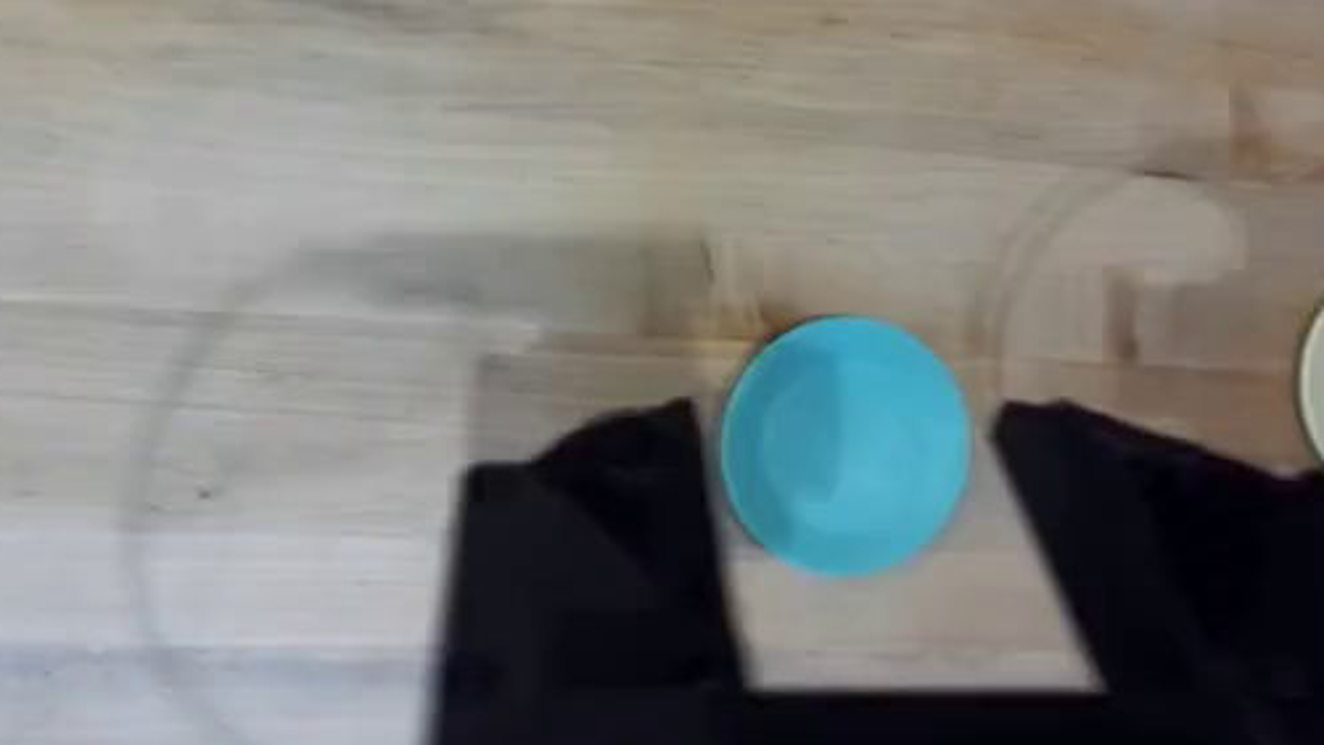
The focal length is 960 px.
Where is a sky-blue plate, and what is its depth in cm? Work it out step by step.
Pixel: (844, 431)
Edge pixels: (756, 358), (934, 536)
Size in pixels = √((934 - 756)² + (536 - 358)²) = 252 px
Physical size ≈ 11.4 cm
Depth = focal length × physical size / size in pixels = 960 × 11.4 / 252 = 43.4 cm
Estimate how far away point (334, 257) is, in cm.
40.3
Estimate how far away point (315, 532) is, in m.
0.402
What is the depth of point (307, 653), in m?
0.402
